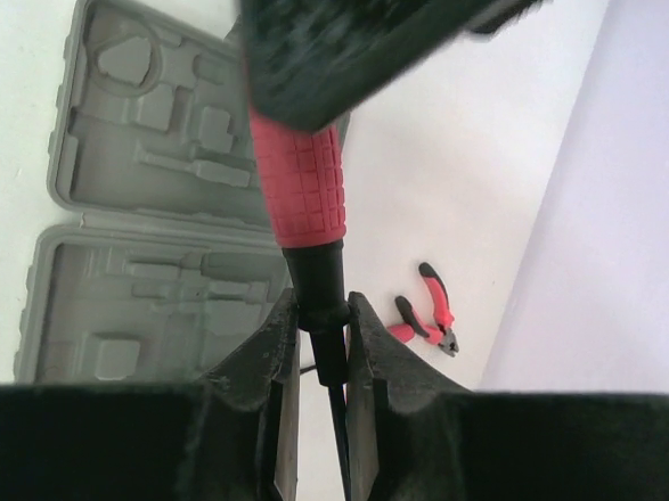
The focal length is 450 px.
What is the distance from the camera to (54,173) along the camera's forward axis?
23.8 centimetres

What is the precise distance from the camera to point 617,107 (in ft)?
2.177

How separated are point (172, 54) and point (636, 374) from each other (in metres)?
0.649

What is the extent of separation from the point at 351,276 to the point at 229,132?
19.6 cm

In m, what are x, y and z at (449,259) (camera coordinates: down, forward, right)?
(0.011, 0.558, 0.144)

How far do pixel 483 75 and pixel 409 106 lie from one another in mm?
135

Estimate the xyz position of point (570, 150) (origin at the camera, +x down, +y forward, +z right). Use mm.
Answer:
(-157, 698, 372)

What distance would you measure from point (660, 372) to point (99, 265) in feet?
2.120

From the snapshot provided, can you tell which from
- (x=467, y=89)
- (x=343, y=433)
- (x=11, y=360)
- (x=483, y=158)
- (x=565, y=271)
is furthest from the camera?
(x=565, y=271)

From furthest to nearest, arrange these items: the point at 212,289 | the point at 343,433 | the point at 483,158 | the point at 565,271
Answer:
1. the point at 565,271
2. the point at 483,158
3. the point at 212,289
4. the point at 343,433

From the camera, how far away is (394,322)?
0.512 m

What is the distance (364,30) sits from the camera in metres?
0.054

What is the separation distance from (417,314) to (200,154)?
1.109ft

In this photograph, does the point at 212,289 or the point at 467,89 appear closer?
the point at 212,289

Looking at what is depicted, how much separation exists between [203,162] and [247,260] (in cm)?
8.5

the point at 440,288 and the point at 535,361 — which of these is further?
the point at 535,361

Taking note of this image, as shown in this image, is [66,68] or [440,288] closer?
[66,68]

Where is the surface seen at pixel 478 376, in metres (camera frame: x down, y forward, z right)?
(0.197, 0.696, 0.225)

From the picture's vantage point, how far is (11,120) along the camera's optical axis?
0.237 meters

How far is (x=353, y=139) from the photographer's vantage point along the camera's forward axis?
0.404 metres

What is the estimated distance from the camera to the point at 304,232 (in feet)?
0.369

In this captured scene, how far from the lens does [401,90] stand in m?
0.430

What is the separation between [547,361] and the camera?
657 mm
